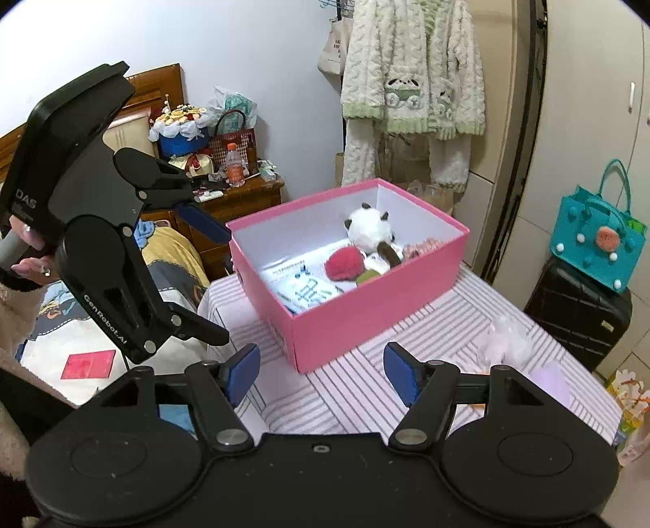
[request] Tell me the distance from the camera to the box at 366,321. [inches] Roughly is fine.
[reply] Approx. 14 in.
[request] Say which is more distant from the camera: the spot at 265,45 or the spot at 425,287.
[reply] The spot at 265,45.
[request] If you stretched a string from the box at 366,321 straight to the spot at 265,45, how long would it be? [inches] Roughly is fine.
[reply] Approx. 54 in.
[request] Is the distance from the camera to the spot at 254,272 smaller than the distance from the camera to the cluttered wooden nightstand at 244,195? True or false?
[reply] True.
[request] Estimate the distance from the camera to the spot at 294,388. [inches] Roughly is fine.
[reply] Approx. 13 in.
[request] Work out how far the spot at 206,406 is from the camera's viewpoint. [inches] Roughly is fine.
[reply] Approx. 3 in.
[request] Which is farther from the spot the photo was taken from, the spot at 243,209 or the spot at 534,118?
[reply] The spot at 243,209.
